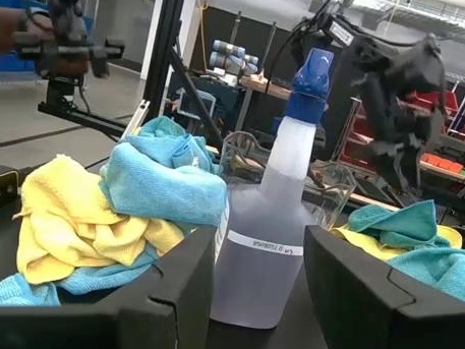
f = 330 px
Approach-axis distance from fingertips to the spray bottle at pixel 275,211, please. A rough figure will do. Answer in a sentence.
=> Only counting the approach direction, the spray bottle at pixel 275,211 is forward of the fingertip plane by 0.17m.
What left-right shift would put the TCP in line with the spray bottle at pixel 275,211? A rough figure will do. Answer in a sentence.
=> Lining my fingers up with the spray bottle at pixel 275,211 takes a sideways move of 0.03m right.
